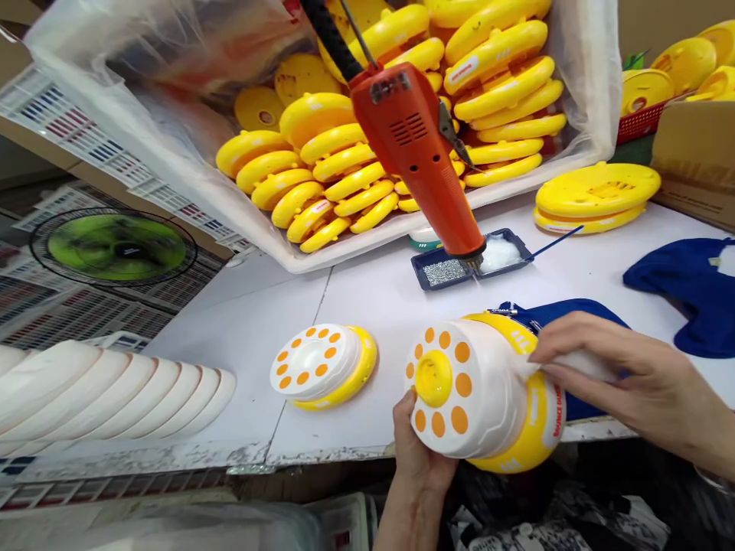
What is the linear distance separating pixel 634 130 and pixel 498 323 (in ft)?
2.71

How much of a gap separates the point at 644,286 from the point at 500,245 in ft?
0.79

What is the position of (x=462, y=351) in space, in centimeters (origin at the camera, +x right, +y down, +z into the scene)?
(8.7, 9.2, 20.6)

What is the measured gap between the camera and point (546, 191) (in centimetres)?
41.3

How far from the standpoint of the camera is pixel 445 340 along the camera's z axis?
9.33 inches

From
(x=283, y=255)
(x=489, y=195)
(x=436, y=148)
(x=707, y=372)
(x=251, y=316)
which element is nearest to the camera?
(x=436, y=148)

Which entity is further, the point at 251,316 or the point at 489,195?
the point at 251,316

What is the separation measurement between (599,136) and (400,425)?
71.0 cm

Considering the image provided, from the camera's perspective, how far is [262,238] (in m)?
0.66

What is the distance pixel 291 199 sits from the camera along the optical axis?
1.994ft

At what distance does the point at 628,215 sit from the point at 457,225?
0.41m

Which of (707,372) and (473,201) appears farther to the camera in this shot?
(473,201)

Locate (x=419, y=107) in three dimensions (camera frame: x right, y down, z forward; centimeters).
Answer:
(3.1, -13.1, 13.7)

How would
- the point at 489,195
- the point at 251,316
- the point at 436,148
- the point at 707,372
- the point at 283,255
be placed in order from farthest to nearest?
the point at 251,316 → the point at 283,255 → the point at 489,195 → the point at 707,372 → the point at 436,148

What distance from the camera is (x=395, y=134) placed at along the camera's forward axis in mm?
145

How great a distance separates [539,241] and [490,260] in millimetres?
136

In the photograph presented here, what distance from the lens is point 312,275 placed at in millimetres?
857

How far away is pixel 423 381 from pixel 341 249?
497 millimetres

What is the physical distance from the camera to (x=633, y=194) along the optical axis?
0.30 meters

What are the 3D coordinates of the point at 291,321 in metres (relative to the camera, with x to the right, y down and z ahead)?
(-0.195, 0.165, 0.710)

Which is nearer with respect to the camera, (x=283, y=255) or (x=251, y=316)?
(x=283, y=255)

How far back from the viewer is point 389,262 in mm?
685

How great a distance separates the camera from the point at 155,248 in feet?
4.78
